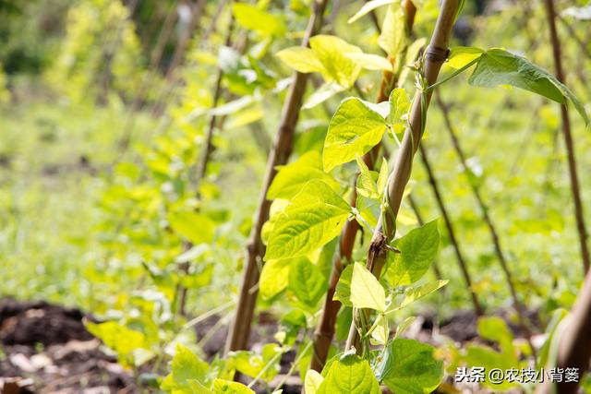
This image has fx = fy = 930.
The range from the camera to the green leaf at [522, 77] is 1.15 meters.
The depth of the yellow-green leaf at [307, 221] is 1.20 meters.
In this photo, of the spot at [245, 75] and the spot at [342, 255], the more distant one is the spot at [245, 75].
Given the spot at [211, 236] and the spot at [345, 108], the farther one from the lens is the spot at [211, 236].
